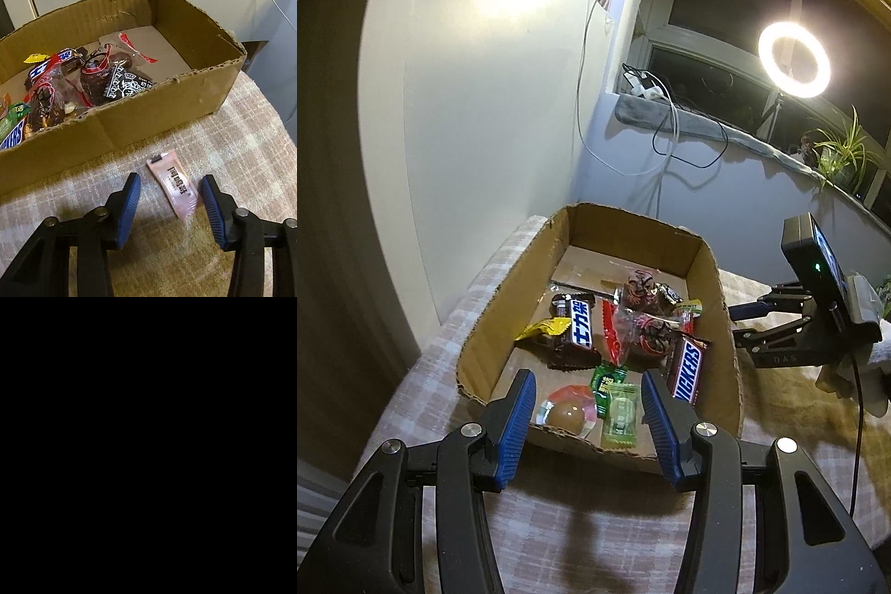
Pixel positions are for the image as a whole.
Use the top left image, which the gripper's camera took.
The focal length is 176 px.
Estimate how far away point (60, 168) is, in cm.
10.7
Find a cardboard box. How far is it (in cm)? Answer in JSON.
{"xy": [139, 122], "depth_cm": 10.3}
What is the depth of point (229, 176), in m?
0.127
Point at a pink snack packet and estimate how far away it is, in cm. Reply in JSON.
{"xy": [174, 184], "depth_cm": 12.0}
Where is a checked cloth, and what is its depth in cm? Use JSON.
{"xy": [250, 148], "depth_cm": 13.9}
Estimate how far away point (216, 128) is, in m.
0.145
